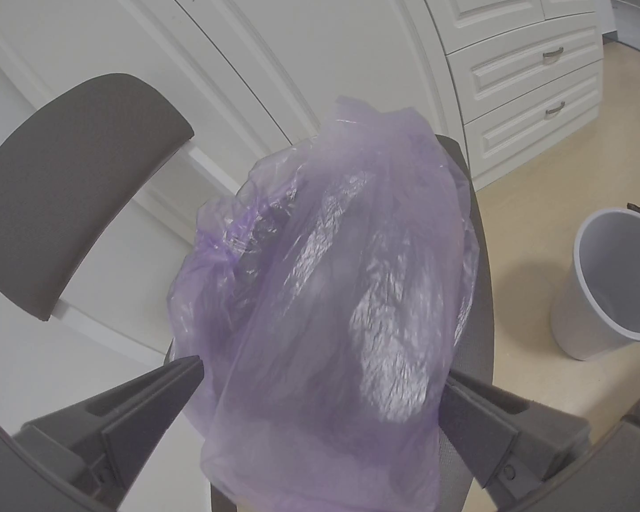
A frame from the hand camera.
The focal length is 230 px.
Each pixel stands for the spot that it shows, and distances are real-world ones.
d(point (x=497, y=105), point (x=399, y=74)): 30.9cm
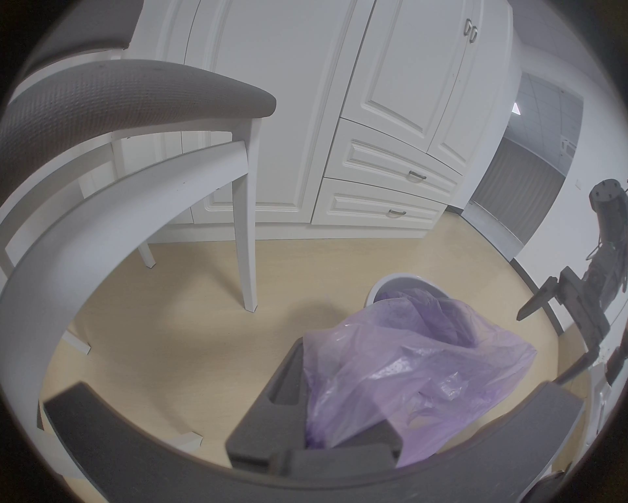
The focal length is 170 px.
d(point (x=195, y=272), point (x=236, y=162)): 43.1cm
